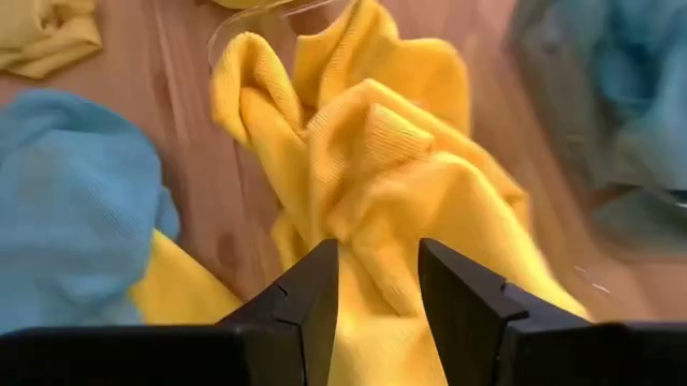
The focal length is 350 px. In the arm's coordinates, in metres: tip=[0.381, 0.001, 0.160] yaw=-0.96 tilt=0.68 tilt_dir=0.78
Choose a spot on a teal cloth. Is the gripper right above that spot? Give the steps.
Teal cloth: pixel (87, 203)
Spot straight below the gripper: (390, 277)
Gap right in the image ≈ -0.219 m
Gap up in the image ≈ 0.057 m
Image right, in the arm's axes = (cos(yaw), sin(yaw)) = (cos(-0.96), sin(-0.96)) = (0.574, -0.819)
Image up, in the arm's axes = (-sin(yaw), cos(yaw)) = (0.819, 0.574)
Move = gap right × image right + gap up × image up = -0.219 × (0.574, -0.819) + 0.057 × (0.819, 0.574) = (-0.079, 0.212) m
Target = tip + move = (0.381, 0.001) + (-0.079, 0.212) = (0.302, 0.213) m
Length of the move = √((-0.079)² + 0.212²) = 0.226 m
Lined up (within 0.02 m)? 0.226 ≥ 0.02, so no
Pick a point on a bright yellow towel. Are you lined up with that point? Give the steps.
Bright yellow towel: pixel (384, 180)
Spot straight below the gripper: (390, 277)
Gap right in the image ≈ -0.001 m
Gap up in the image ≈ 0.049 m
Image right, in the arm's axes = (cos(yaw), sin(yaw)) = (cos(-0.96), sin(-0.96)) = (0.574, -0.819)
Image up, in the arm's axes = (-sin(yaw), cos(yaw)) = (0.819, 0.574)
Move = gap right × image right + gap up × image up = -0.001 × (0.574, -0.819) + 0.049 × (0.819, 0.574) = (0.040, 0.029) m
Target = tip + move = (0.381, 0.001) + (0.040, 0.029) = (0.421, 0.030) m
Length of the move = √(0.040² + 0.029²) = 0.049 m
Lined up (within 0.02 m)? 0.049 ≥ 0.02, so no
